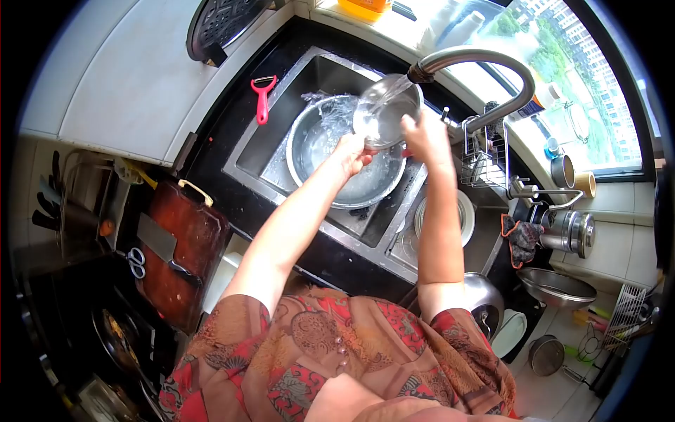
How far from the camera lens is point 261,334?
0.207m

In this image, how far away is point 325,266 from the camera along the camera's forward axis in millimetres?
533

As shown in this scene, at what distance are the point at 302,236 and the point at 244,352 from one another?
185 millimetres

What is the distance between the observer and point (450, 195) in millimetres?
299

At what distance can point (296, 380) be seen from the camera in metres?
0.165

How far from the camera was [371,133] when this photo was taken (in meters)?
0.437

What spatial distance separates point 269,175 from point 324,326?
1.747 feet

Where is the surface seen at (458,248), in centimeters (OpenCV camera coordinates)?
(19.4, 4.8, 31.7)

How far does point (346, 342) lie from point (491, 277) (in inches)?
21.09

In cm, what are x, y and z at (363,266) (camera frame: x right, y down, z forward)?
(5.4, 11.1, 50.5)

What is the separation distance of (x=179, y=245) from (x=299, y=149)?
0.451 metres

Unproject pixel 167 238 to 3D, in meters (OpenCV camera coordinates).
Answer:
(-0.444, 0.050, 0.425)

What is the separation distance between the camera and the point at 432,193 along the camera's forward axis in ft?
1.011

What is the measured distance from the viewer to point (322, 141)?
0.661 meters

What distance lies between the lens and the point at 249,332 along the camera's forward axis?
196 millimetres

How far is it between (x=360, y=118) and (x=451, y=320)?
0.429 metres

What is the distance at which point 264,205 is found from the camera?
0.478 metres

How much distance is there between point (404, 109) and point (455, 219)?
281 millimetres
